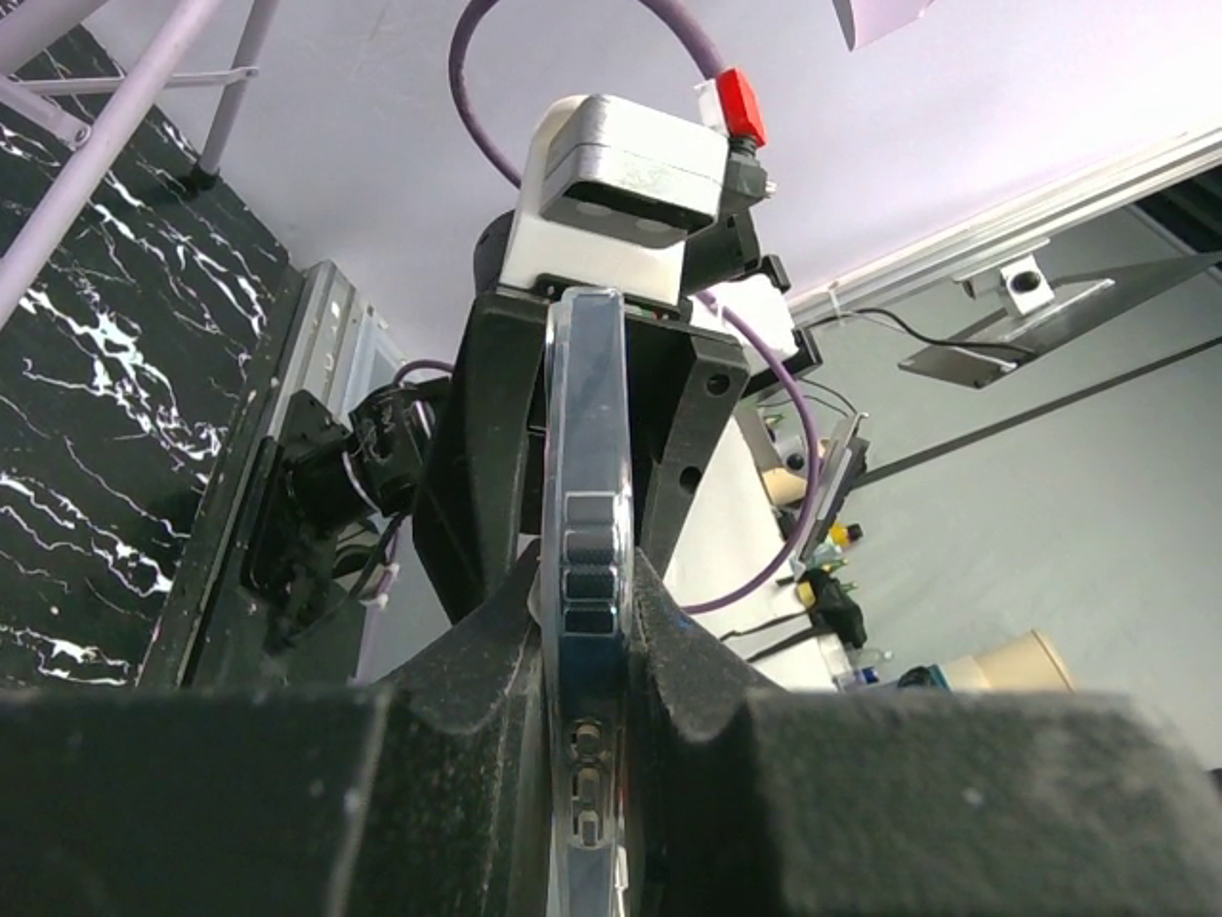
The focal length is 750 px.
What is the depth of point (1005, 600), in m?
2.499
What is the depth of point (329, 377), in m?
0.675
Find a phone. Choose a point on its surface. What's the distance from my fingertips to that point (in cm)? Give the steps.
Where the fingertips would meet: at (587, 556), depth ≈ 14.9 cm
Phone: at (585, 440), depth ≈ 9.9 cm
Forward = object depth - fingertip depth = 9.9 - 14.9 = -5.0 cm
Right of the fingertips ≈ 0.0 cm
Down from the fingertips ≈ -2.1 cm
Straight-line distance = sqrt(forward^2 + right^2 + down^2) = sqrt((-5.0)^2 + 0.0^2 + (-2.1)^2) = 5.4 cm
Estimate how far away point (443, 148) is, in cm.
66.8
